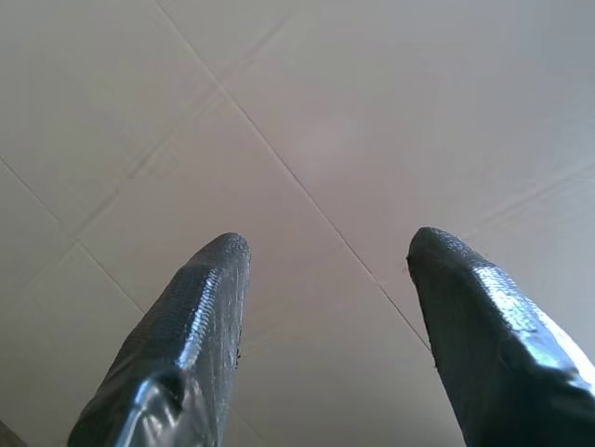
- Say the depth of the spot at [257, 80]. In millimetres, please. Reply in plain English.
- In this image, the depth of the spot at [257, 80] is roughly 284mm.
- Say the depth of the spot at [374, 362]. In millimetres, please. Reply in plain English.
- In this image, the depth of the spot at [374, 362] is roughly 364mm.
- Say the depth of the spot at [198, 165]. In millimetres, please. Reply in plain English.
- In this image, the depth of the spot at [198, 165] is roughly 330mm.
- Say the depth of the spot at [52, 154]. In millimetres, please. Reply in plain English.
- In this image, the depth of the spot at [52, 154] is roughly 371mm.
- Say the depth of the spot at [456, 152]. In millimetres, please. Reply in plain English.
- In this image, the depth of the spot at [456, 152] is roughly 264mm.
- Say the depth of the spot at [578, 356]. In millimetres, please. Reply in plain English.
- In this image, the depth of the spot at [578, 356] is roughly 58mm.
